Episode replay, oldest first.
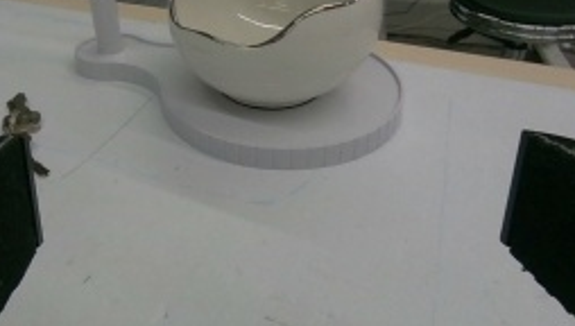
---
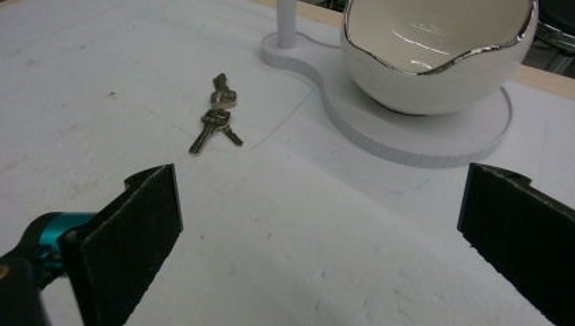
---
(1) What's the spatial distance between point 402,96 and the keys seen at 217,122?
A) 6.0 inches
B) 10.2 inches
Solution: A
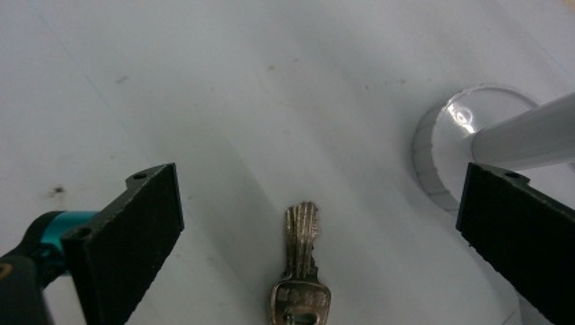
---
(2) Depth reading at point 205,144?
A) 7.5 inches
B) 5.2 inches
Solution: B
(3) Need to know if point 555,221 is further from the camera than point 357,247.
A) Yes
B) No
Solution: B
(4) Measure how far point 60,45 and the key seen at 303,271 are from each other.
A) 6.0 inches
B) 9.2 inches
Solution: A
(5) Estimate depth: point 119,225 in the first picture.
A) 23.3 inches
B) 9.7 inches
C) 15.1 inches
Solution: B
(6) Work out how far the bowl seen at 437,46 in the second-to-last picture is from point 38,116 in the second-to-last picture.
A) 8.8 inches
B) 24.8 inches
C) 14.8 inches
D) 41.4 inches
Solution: C
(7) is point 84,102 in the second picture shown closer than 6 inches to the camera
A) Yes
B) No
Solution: B
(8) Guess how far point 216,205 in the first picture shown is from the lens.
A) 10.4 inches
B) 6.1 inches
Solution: A
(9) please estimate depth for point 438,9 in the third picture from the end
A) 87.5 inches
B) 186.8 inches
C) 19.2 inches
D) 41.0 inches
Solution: A
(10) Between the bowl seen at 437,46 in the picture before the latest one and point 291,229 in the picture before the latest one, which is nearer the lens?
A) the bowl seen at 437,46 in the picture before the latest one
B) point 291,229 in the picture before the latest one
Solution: B
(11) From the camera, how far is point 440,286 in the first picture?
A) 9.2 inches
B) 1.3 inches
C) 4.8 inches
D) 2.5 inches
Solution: A
